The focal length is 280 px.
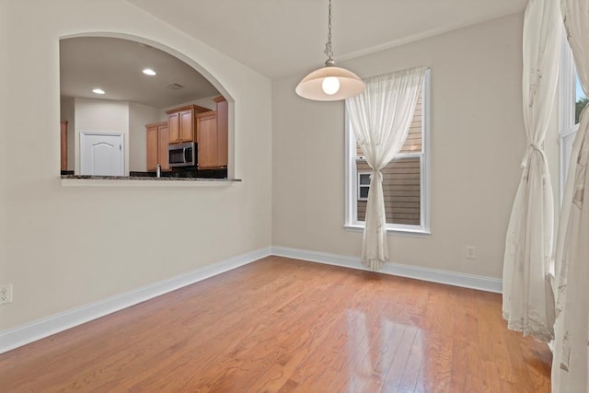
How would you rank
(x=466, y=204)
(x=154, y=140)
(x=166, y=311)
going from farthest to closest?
(x=154, y=140) → (x=466, y=204) → (x=166, y=311)

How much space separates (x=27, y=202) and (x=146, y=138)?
4528 mm

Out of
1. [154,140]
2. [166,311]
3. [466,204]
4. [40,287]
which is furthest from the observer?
[154,140]

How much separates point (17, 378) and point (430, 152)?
12.5 feet

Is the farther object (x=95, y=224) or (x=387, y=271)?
(x=387, y=271)

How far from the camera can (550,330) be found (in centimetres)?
174

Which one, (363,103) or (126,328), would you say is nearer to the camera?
(126,328)

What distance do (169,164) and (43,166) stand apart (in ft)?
10.5

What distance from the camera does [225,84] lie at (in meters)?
3.55

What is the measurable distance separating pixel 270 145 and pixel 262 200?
85 centimetres

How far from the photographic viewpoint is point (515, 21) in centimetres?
269

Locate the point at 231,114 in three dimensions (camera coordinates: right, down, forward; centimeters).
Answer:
(-84, -109, 372)

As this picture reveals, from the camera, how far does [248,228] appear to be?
3.94 m

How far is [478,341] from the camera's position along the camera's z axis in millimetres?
1948

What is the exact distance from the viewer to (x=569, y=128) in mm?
2008

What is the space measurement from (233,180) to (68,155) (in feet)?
14.5

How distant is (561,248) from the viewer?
1.27 m

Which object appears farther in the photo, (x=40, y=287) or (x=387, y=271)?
(x=387, y=271)

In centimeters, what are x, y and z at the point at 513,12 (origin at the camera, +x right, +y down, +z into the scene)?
(209, -176, 268)

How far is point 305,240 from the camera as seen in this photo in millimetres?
4070

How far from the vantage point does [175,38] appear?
2922mm

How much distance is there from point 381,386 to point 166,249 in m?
2.32

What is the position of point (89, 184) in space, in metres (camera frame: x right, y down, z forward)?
(-1.67, -0.10, 2.29)
